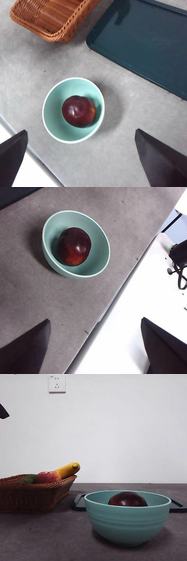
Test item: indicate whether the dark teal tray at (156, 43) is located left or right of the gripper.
Right

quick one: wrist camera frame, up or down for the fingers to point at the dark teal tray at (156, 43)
Up

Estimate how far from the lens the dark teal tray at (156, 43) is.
About 35.4cm

